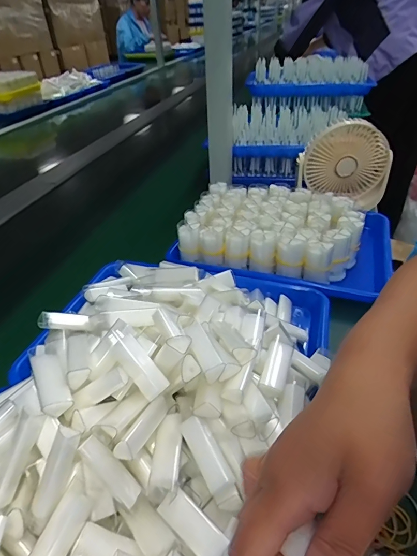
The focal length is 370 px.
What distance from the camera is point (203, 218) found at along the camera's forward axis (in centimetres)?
56.9

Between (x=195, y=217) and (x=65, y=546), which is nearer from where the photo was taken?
(x=65, y=546)

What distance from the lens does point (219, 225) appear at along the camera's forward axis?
21.40 inches

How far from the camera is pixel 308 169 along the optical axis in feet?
2.210

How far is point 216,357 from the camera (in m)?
0.297

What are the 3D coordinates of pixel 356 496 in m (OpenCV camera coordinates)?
(0.063, 0.093, 0.157)

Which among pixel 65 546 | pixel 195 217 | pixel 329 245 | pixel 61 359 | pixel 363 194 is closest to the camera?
pixel 65 546

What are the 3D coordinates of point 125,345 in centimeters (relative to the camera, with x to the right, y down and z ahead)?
(-6.8, 5.5, 30.4)

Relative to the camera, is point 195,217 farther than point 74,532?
Yes

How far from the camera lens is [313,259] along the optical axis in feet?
1.640

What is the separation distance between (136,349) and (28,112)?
1.510 metres

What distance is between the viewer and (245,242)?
20.72 inches

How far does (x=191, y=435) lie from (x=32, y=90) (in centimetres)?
158.3

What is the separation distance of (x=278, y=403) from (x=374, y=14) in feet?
4.106

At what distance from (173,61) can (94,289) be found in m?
2.340

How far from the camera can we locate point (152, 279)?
478 mm

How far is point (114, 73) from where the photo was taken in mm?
1906

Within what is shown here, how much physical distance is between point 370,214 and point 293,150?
0.699 feet

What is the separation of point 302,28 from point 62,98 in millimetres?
990

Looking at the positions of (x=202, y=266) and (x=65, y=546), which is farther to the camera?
(x=202, y=266)

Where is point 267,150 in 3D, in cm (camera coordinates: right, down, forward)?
(12.3, -26.6, 77.8)

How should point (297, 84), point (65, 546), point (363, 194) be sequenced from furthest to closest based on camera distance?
point (297, 84) → point (363, 194) → point (65, 546)

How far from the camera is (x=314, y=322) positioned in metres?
0.503
